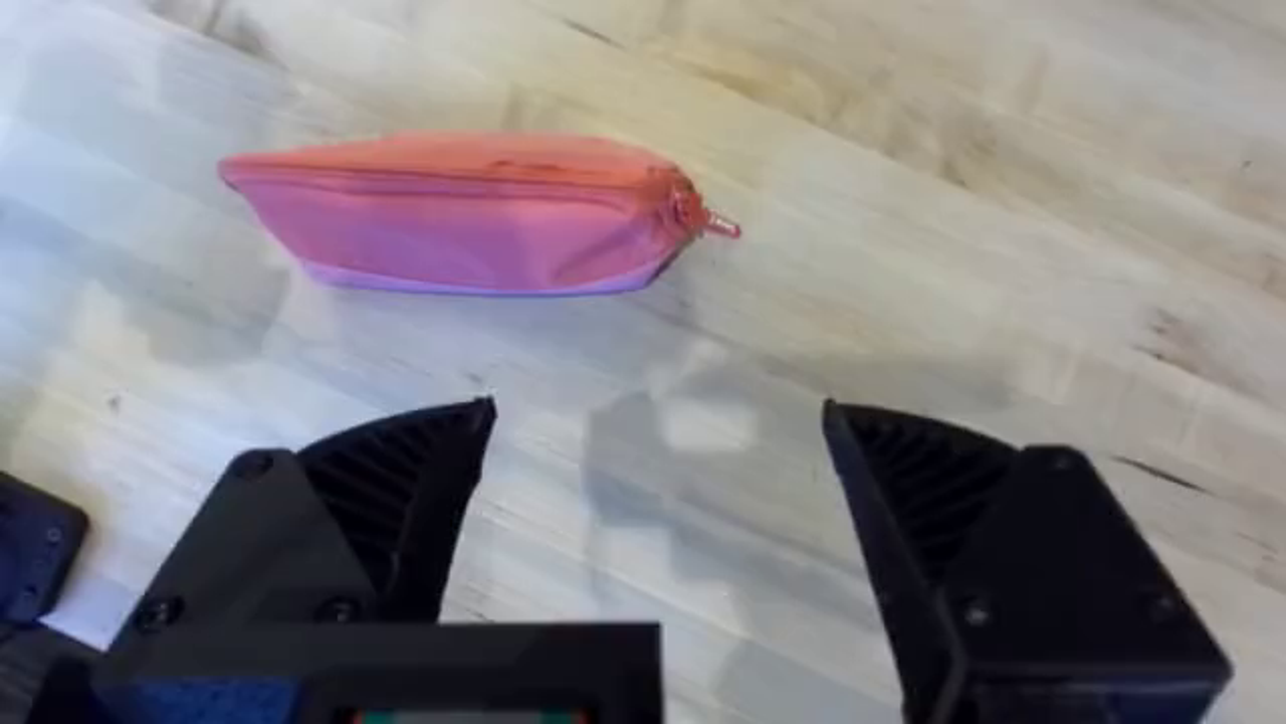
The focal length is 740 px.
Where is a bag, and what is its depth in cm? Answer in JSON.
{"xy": [463, 212], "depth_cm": 34.4}
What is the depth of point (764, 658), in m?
0.419
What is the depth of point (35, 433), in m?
0.439
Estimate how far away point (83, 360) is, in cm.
43.8
